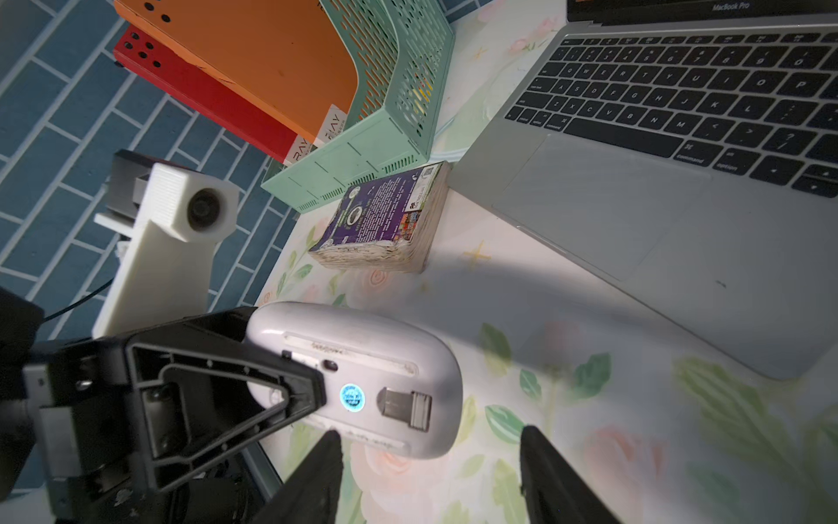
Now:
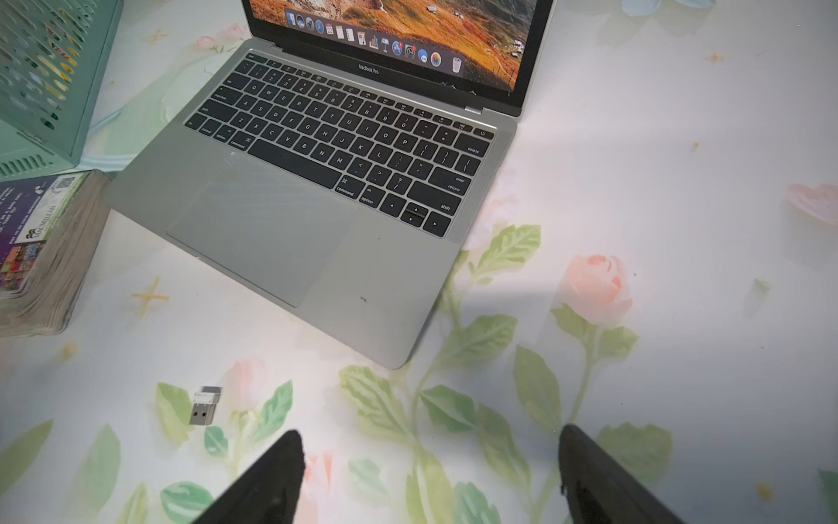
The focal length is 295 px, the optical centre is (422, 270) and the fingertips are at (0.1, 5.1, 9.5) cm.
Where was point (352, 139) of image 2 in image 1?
[701, 97]
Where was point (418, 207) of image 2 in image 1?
[830, 170]
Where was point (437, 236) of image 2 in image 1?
out of view
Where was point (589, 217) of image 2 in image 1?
out of view
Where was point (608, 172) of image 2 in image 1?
out of view
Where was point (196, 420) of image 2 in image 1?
[513, 361]
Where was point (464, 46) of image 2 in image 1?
out of view
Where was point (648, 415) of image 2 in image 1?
out of view
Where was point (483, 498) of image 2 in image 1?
out of view
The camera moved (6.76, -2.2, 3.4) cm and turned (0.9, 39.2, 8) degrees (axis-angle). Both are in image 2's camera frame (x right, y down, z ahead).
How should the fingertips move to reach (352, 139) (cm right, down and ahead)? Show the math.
Match in image 1: (701, 97)
Lens distortion: small
Without the rotation = (701, 97) rotated by (-0.9, -39.2, -8) degrees = (426, 131)
Shift in x = 426 - 352 = 74 px
Pixels from centre = 426 - 422 = 4 px
Depth = (focal length * move right - pixels from centre * move ahead) / shift = (295 * 6.76 - 4 * 3.4) / 74 = (1994.2 - 13.6) / 74 = 1980.6 / 74 = 26.8 cm
Right of the camera ~ -6.3 cm
Down from the camera ~ -11.2 cm
From the fingertips = (right, down, depth) - fingertips = (-6.3, -11.2, 26.8) - (0.1, 5.1, 9.5) = (-6.4, -16.3, 17.3) cm
If I closed now, would that point be between the fingertips? no
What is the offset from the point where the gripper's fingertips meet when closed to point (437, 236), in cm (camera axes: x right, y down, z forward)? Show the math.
Match in image 1: out of view, so can't triangulate
Depth ~ 22.0 cm
Right of the camera = (x - centre x) * depth / focal length = (437 - 422) * 22.0 / 295 = 1.1 cm
Down from the camera = (y - centre y) * depth / focal length = (236 - 270) * 22.0 / 295 = -2.5 cm
From the fingertips = (right, down, depth) - fingertips = (1.1, -2.5, 22.0) - (0.1, 5.1, 9.5) = (1.0, -7.6, 12.5) cm
If I closed now, would that point be between the fingertips? no
